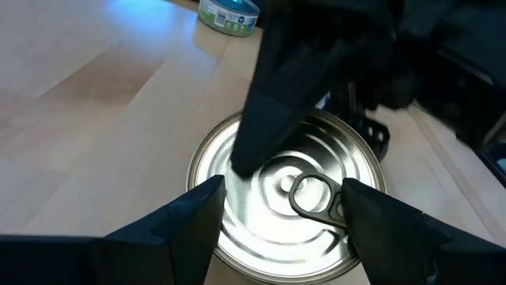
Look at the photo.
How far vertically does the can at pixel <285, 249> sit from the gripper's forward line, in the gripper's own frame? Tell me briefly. Roughly 0.018 m down.
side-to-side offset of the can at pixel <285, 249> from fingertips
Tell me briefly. My estimate is 0.002 m to the right.
